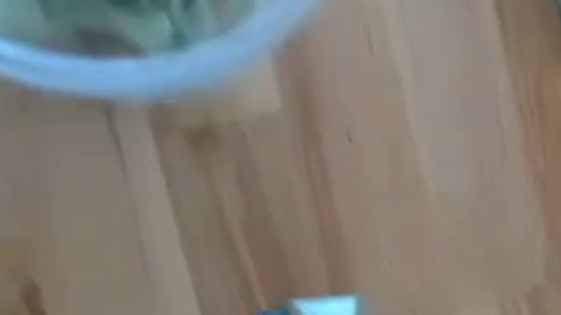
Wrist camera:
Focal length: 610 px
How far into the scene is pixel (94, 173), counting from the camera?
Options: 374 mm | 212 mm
212 mm
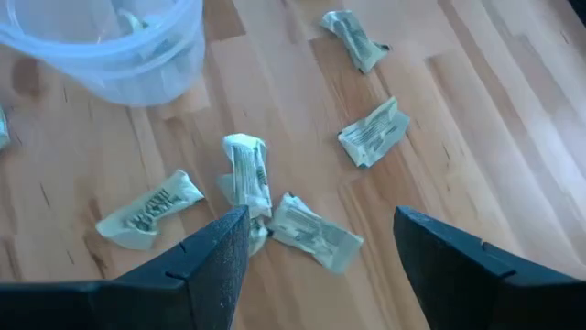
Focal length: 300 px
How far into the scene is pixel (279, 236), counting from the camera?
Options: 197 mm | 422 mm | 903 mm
197 mm
